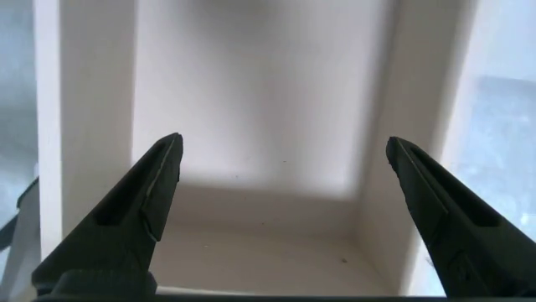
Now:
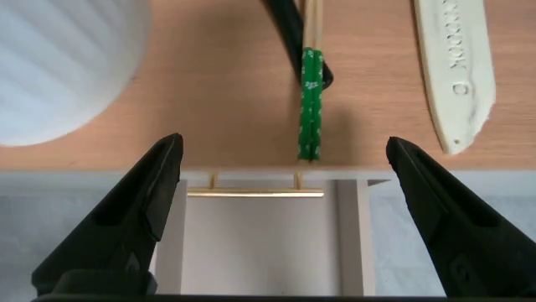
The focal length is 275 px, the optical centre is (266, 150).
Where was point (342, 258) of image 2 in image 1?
[370, 122]
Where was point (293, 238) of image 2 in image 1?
[303, 87]
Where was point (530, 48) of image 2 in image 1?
out of view
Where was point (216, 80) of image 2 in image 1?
out of view
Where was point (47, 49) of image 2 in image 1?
out of view
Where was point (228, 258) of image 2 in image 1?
[201, 104]
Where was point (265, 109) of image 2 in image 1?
out of view
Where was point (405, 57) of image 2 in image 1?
out of view
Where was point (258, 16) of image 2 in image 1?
out of view
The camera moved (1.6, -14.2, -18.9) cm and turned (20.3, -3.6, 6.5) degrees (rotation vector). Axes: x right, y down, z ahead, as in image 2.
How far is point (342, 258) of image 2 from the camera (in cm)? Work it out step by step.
In image 1: (370, 122)
Lens distortion: small
With the camera's turn undone = (370, 122) rotated by (-20.3, 3.6, -6.5) degrees = (394, 208)
Shift in x = 394 − 342 = 52 px
Pixels from centre = 394 − 266 = 128 px
Depth = (focal length × move right − pixels from centre × move ahead) / shift = (275 × 1.6 − 128 × (-18.9)) / 52 = (440 − (-2419.2)) / 52 = 2859.2 / 52 = 55.0 cm
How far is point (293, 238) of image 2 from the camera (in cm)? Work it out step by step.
In image 1: (303, 87)
Lens distortion: small
With the camera's turn undone = (303, 87) rotated by (-20.3, 3.6, -6.5) degrees = (318, 181)
Shift in y = 181 − 238 = -57 px
Pixels from centre = 181 − 150 = 31 px
Depth = (focal length × move down − pixels from centre × move ahead) / shift = (275 × (-14.2) − 31 × (-18.9)) / (-57) = (-3905 − (-585.9)) / (-57) = -3319.1 / (-57) = 58.2 cm
